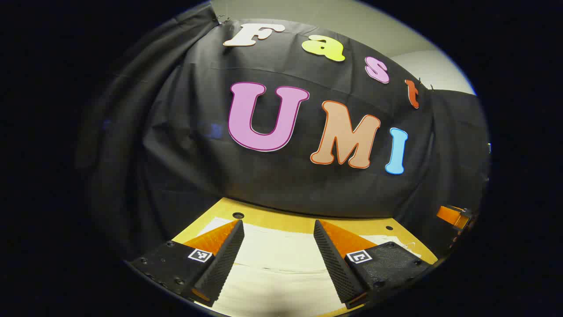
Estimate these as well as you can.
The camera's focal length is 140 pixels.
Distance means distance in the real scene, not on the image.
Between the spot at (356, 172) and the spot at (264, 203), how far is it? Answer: 51.7 cm.
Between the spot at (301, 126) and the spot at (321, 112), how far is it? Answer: 11.9 cm.
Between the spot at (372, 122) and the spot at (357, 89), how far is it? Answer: 20.8 cm.
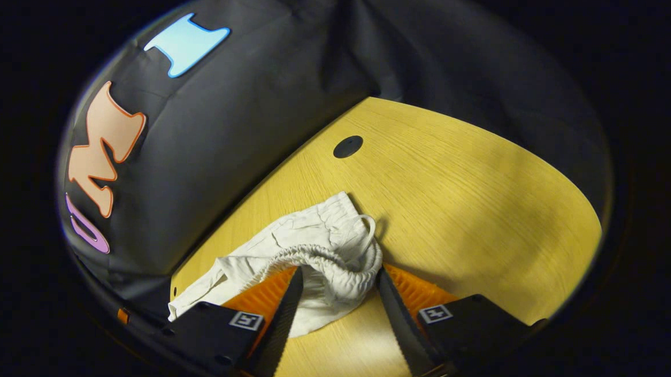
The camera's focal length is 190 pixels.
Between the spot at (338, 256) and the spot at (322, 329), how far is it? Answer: 9.6 cm.
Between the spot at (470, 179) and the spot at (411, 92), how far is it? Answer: 40.7 cm.
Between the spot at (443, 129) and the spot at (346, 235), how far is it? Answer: 20.3 cm.
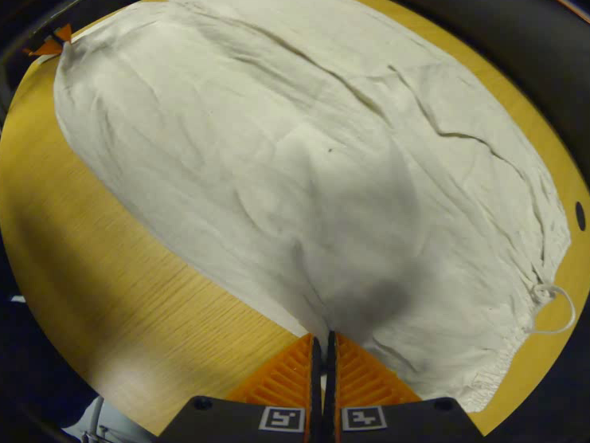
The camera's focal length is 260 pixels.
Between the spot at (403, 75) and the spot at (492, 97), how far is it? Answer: 16.1 cm.
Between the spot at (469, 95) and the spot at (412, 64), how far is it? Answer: 8.5 cm.
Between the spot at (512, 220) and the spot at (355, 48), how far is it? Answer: 27.0 cm.
